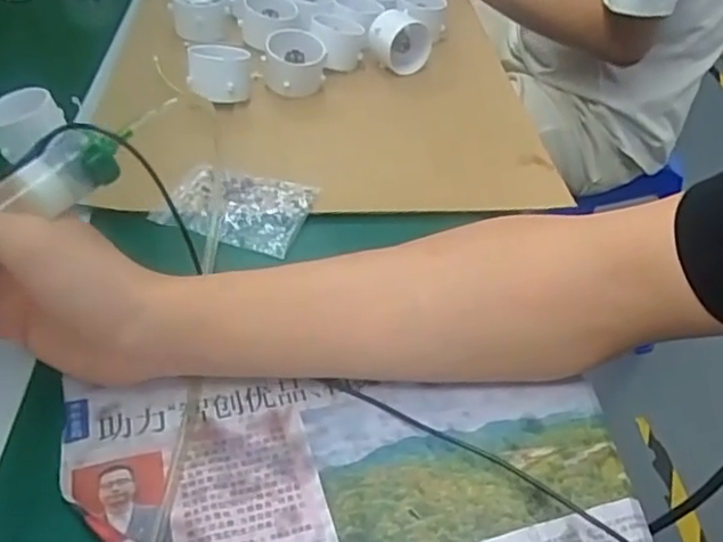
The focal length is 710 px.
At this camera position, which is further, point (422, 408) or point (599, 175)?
point (599, 175)

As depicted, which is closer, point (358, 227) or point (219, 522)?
point (219, 522)

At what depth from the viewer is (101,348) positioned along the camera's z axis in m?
0.345

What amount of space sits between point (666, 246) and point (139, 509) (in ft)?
0.922

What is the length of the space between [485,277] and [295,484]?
13.8 centimetres

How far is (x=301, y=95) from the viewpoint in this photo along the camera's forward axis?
61.7cm

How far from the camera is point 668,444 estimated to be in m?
1.195

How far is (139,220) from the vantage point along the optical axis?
18.56 inches

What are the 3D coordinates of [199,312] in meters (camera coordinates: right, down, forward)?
(-0.078, 0.020, 0.350)

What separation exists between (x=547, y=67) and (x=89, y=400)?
2.717ft

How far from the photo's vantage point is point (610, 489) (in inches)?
13.49

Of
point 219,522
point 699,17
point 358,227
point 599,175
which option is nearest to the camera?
point 219,522

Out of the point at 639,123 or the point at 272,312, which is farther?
the point at 639,123

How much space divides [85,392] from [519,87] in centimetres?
79.5

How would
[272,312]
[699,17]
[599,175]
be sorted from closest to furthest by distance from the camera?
1. [272,312]
2. [699,17]
3. [599,175]

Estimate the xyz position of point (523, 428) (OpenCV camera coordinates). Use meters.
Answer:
(0.085, 0.083, 0.368)

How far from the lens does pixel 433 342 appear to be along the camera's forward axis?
36.6 centimetres

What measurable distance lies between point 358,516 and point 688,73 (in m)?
0.887

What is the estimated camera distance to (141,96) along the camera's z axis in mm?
634

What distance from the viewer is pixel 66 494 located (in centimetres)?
32.2

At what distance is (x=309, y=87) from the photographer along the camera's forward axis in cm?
61.8

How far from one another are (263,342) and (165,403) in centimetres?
6.3

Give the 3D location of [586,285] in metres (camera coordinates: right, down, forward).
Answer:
(0.116, 0.007, 0.359)
